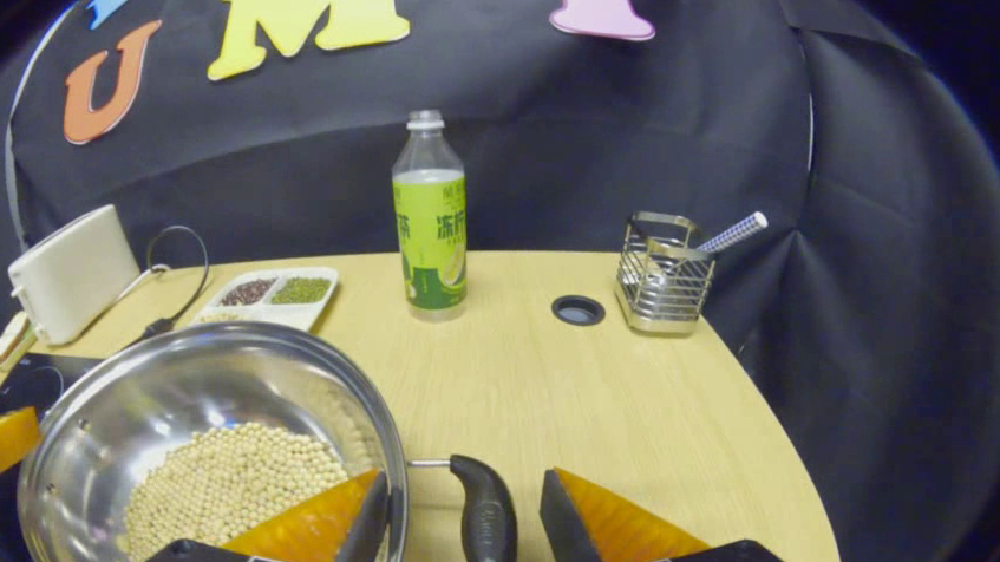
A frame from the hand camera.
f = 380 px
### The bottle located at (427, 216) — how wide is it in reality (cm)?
Approximately 6.0 centimetres.

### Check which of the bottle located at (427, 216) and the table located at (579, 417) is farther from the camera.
The bottle.

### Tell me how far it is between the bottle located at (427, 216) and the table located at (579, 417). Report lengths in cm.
Approximately 21.6 centimetres.

